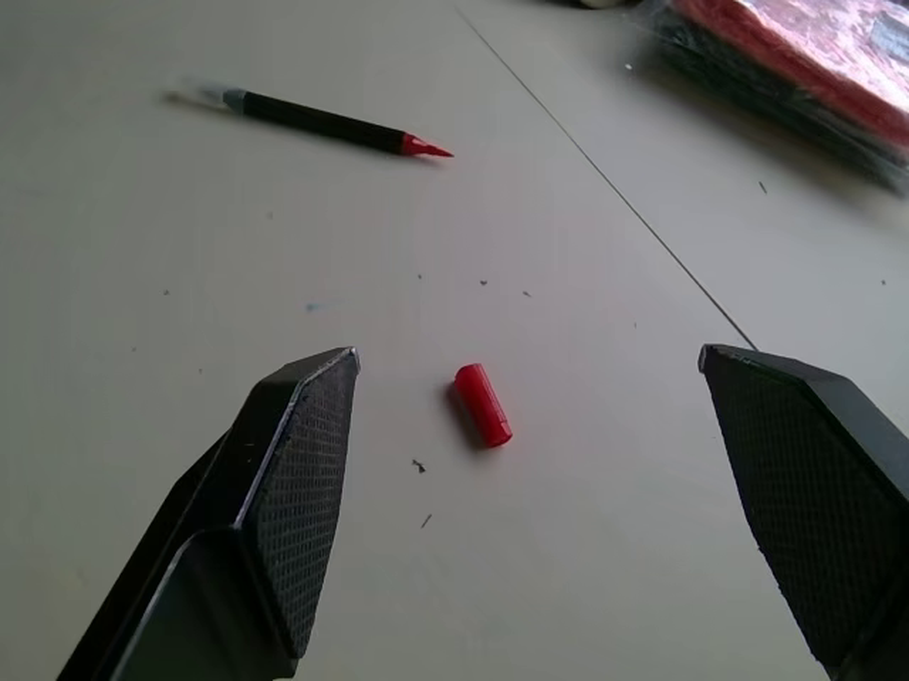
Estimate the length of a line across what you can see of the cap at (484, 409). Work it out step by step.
True span ≈ 3.2 cm
Edges: (463, 366), (502, 444)
Span in the image = √((502 - 463)² + (444 - 366)²) = 87 px
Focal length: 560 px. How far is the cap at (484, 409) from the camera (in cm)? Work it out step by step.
Depth = focal length · true span / span in the image = 560 · 3.2 / 87 = 20.6 cm
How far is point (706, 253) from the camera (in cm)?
31.3
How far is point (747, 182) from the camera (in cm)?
37.1
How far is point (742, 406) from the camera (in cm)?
8.7
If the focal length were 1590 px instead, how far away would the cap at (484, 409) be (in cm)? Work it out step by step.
Depth = focal length · true span / span in the image = 1590 · 3.2 / 87 = 58.5 cm
